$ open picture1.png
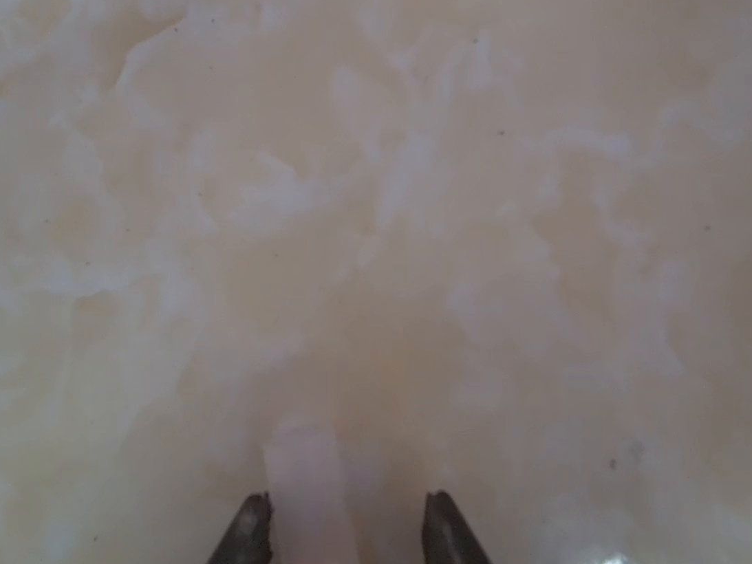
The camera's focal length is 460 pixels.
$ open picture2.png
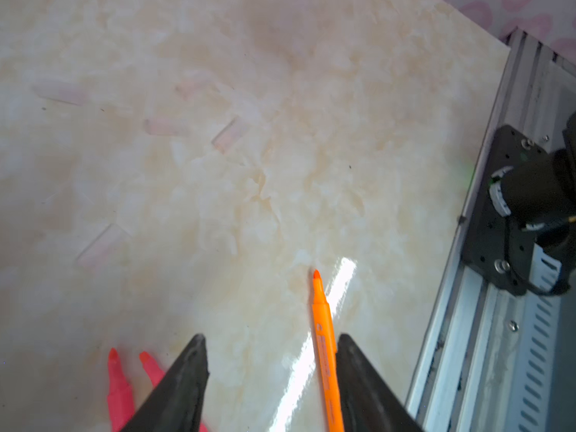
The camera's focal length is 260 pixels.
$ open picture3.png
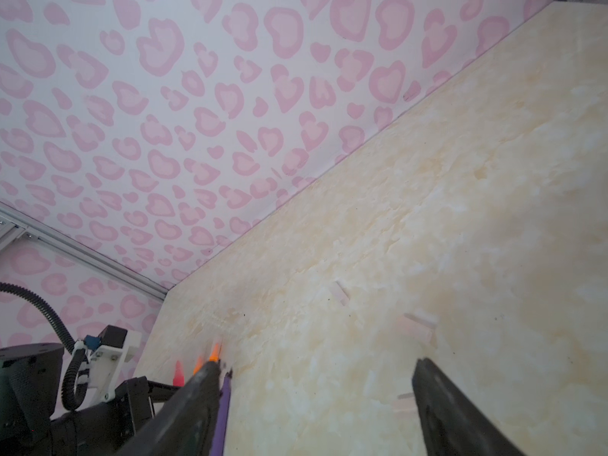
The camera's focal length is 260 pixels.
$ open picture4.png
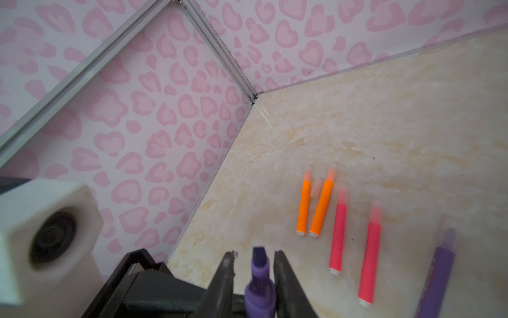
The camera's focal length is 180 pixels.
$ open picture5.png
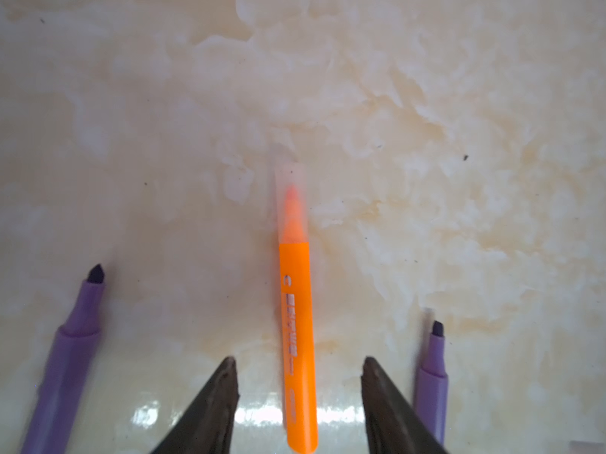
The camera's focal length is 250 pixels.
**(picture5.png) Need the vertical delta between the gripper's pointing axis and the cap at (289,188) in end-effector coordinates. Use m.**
0.045 meters up in the tool frame.

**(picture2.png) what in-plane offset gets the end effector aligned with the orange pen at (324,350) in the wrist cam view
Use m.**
Move 0.047 meters right and 0.113 meters down to align with the orange pen at (324,350).

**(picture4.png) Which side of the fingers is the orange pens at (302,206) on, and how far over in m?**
0.096 meters right or so.

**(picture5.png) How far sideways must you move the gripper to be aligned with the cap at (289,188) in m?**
Something like 0.003 meters left.

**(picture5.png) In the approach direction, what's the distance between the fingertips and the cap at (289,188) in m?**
I'd say 0.065 meters.

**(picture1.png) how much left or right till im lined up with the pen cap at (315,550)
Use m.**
Just about 0.005 meters left.

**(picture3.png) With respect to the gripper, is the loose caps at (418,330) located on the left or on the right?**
Confirmed: right.

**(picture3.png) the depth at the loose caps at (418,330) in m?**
Its depth is about 0.267 meters.

